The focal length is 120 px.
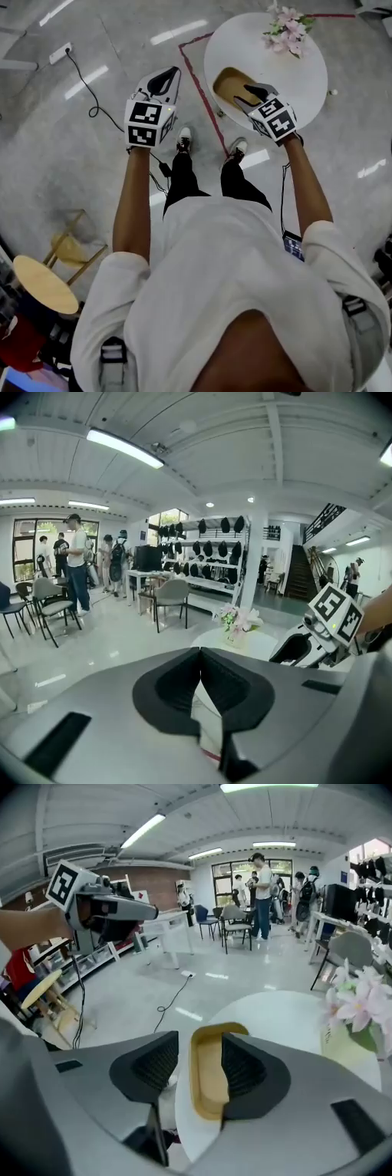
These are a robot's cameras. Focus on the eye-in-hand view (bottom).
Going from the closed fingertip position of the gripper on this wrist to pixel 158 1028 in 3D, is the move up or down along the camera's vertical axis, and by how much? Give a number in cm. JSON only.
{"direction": "down", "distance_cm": 40.8}

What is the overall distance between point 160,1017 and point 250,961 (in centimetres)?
144.5

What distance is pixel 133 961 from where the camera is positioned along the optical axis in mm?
2430

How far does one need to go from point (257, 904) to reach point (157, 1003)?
7.811 ft

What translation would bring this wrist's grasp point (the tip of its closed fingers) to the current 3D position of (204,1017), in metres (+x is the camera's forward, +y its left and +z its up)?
(0.944, -0.084, -0.296)

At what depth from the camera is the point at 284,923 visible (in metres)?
3.127

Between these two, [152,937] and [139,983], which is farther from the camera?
[152,937]

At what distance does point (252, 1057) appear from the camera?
7.0 cm

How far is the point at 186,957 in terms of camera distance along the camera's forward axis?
6.790 ft

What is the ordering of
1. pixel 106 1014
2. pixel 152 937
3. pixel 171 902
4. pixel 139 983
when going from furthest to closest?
1. pixel 171 902
2. pixel 152 937
3. pixel 139 983
4. pixel 106 1014

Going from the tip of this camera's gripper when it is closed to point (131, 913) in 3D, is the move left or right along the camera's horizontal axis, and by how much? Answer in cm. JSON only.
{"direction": "left", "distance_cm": 10.3}

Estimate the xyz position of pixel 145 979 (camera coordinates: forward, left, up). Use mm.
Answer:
(1725, 778, 4)

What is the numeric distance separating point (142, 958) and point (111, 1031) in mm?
1726

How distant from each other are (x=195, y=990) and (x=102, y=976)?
2192 millimetres

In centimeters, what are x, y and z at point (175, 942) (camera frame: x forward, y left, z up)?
(282.0, 51.4, 93.4)

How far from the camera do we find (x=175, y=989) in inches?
56.21

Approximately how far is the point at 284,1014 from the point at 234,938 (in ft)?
8.300

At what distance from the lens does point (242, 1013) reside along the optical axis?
0.309 metres

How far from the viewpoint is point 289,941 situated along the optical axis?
2.007m

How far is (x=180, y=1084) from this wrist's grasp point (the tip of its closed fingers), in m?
0.216

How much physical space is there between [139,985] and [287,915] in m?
4.918

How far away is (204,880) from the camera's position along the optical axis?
4.183 meters

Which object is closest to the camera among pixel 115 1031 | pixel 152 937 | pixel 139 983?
pixel 115 1031

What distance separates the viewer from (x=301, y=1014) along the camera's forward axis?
251mm

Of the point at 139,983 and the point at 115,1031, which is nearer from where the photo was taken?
the point at 115,1031

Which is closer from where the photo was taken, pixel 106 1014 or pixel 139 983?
pixel 106 1014

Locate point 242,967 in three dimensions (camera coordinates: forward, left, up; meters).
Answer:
(1.557, -0.653, 0.178)
